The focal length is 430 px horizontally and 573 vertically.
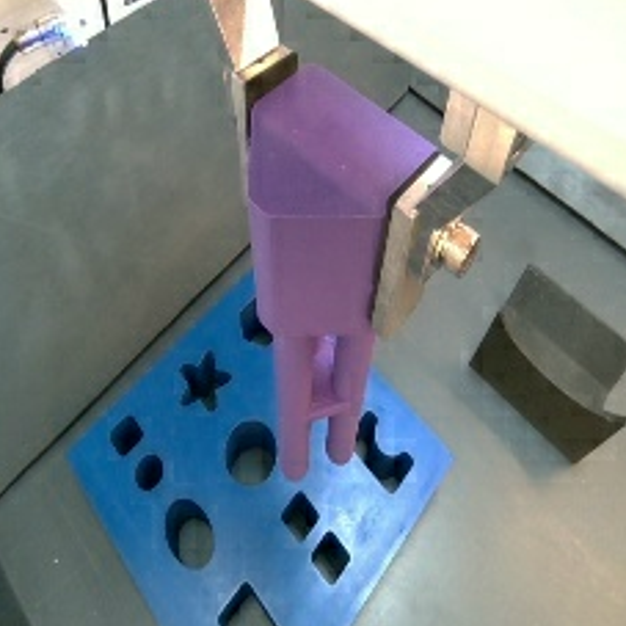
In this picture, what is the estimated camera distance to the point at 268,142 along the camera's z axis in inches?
5.31

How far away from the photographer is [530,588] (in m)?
0.36

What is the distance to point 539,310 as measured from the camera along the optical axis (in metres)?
0.46

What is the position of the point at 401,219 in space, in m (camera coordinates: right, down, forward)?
(0.024, -0.019, 0.121)

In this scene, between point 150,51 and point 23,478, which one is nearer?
point 23,478

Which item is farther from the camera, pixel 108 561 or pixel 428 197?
pixel 108 561

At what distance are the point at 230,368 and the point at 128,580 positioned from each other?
155 mm

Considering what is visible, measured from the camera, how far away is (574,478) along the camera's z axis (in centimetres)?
40.4

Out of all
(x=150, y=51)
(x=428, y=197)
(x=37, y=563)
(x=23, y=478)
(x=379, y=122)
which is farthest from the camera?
(x=150, y=51)

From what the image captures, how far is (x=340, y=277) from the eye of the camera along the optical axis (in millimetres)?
140

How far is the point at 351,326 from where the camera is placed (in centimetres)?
15.6

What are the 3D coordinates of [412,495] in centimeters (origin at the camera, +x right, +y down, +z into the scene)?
(7.8, 10.8, 33.9)

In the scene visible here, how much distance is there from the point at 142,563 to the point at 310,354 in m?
0.22

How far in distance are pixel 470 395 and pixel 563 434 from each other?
0.277ft

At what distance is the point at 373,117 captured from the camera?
14.2 cm

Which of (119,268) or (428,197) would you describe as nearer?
(428,197)

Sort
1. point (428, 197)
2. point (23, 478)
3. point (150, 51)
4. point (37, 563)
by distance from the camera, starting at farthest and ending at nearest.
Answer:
point (150, 51)
point (23, 478)
point (37, 563)
point (428, 197)

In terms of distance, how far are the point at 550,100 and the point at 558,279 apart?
50.3 centimetres

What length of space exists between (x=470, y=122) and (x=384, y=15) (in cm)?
3.4

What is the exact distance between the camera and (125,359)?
41.7cm

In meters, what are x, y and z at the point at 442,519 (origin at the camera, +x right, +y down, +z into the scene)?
(0.114, 0.137, 0.380)

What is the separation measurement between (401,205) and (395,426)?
264 millimetres

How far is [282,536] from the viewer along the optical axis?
320 mm
